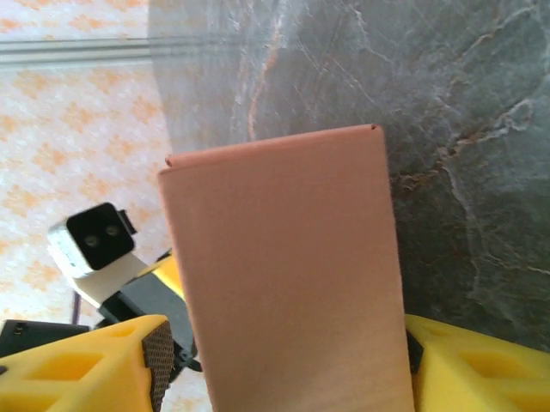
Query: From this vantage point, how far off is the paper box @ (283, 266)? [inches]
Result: 2.6 inches
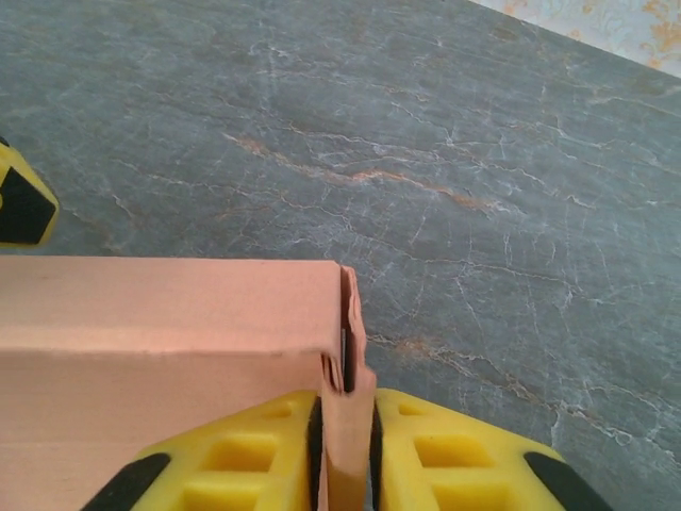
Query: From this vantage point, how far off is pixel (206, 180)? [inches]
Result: 9.6 inches
